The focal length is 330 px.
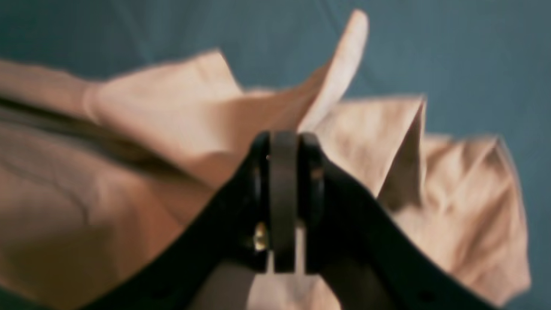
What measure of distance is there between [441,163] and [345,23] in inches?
4.17

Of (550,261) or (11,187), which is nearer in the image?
(550,261)

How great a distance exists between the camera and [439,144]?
0.617 ft

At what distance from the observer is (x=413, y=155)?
0.183m

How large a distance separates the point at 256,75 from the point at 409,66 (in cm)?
9.7

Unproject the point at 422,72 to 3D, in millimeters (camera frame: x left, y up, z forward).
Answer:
(-89, 50, 196)

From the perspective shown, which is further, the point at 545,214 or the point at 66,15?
the point at 66,15

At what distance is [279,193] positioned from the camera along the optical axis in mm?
93

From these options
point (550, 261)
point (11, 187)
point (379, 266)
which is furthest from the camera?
point (11, 187)

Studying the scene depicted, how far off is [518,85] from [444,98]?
0.040 m

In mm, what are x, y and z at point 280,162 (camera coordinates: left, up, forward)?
(-2, -2, 95)

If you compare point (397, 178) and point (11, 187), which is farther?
point (11, 187)

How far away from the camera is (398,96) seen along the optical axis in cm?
19.8

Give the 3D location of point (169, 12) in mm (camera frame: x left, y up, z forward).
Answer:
(76, 102, 245)

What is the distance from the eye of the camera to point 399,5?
0.204m

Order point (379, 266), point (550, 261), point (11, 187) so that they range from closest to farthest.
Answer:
point (379, 266) → point (550, 261) → point (11, 187)

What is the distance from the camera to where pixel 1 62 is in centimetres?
27.1

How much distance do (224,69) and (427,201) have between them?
15.4 centimetres

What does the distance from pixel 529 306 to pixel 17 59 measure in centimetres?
40.1

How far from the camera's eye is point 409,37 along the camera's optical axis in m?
0.200

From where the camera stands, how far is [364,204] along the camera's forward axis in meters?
0.080

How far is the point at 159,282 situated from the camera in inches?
2.35

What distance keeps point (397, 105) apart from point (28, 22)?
0.295m
